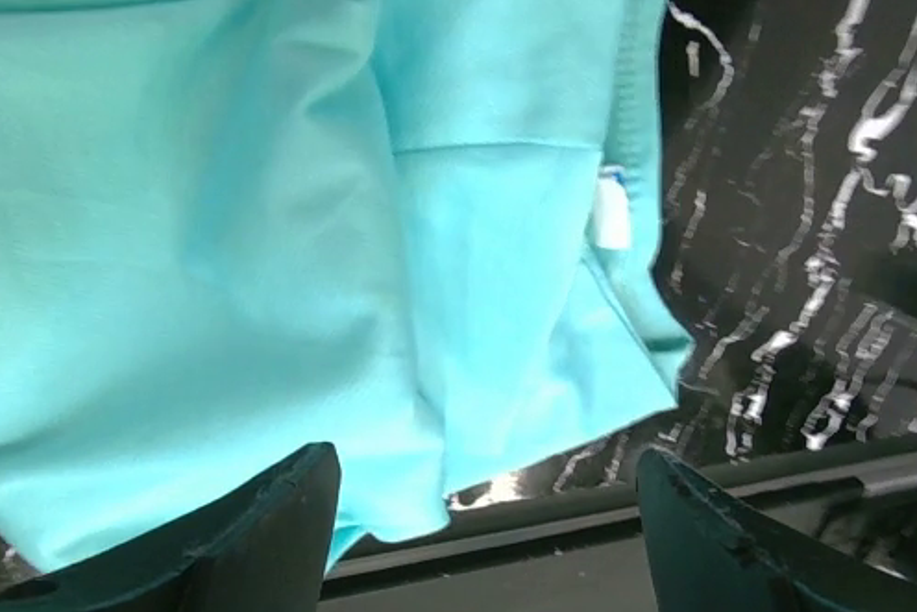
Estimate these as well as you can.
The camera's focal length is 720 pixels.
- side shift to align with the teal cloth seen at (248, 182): left by 5.8 cm
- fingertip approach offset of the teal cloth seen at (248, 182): 6.5 cm
